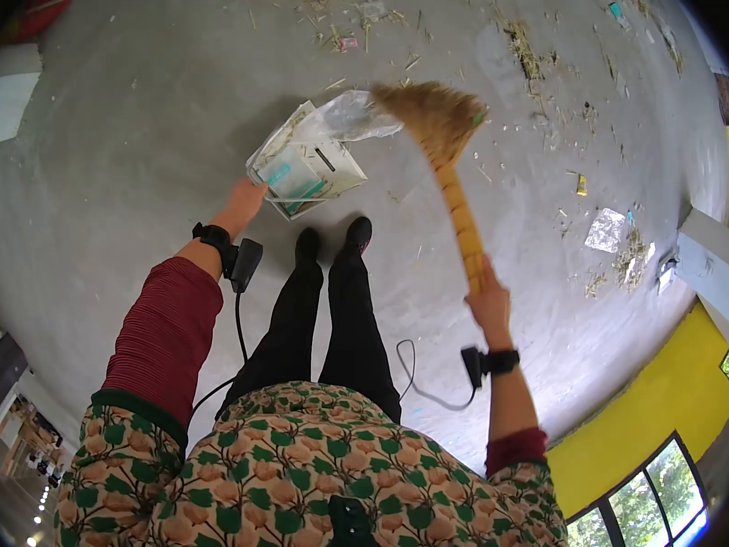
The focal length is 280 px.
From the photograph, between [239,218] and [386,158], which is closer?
[239,218]

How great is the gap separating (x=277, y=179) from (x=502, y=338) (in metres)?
0.864

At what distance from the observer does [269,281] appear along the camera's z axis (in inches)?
42.49

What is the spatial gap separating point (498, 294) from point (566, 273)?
119.9 centimetres

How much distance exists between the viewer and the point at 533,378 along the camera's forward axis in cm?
148.8

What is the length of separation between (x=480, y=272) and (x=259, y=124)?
2.739 feet

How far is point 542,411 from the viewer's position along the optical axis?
1711mm

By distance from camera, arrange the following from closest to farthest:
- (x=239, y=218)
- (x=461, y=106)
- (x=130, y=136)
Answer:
(x=239, y=218) → (x=461, y=106) → (x=130, y=136)

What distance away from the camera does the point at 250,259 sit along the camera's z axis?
351mm

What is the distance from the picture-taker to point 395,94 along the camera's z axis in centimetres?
65.0

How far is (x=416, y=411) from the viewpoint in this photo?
159.9cm

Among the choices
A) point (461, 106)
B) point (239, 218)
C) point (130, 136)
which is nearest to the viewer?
point (239, 218)

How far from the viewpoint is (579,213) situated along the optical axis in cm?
108.8

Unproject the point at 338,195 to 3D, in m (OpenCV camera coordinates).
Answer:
(-0.090, -0.277, 0.961)

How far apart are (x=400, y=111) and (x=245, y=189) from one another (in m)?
0.466

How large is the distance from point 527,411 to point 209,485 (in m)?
0.398

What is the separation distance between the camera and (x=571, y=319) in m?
1.369

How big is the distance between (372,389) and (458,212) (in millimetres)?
396

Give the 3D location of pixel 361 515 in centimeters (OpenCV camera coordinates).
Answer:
(0.1, 15.9, 13.4)

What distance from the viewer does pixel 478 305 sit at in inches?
16.41

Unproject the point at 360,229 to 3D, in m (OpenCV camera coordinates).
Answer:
(-0.014, -0.159, 1.018)

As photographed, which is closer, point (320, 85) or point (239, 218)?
point (239, 218)
